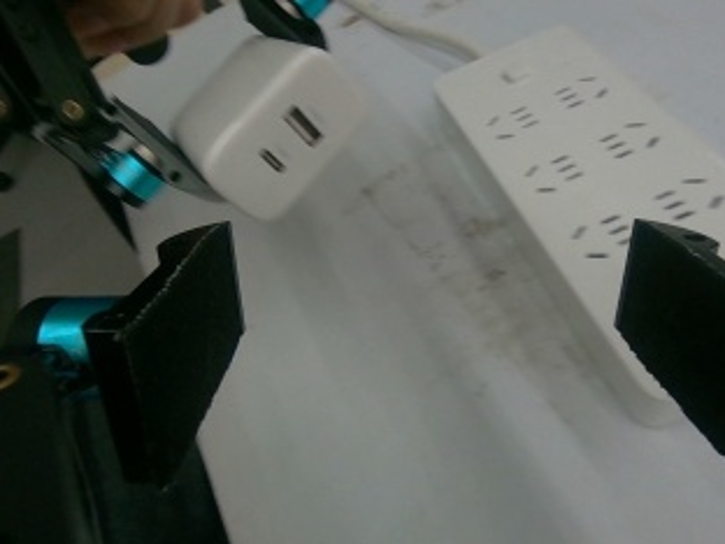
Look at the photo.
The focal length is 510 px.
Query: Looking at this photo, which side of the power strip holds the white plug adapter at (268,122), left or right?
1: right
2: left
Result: 2: left
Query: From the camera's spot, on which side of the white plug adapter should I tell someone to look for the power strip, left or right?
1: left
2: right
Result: 2: right
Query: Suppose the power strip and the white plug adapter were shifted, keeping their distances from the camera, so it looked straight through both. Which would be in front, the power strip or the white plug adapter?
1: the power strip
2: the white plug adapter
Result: 2: the white plug adapter
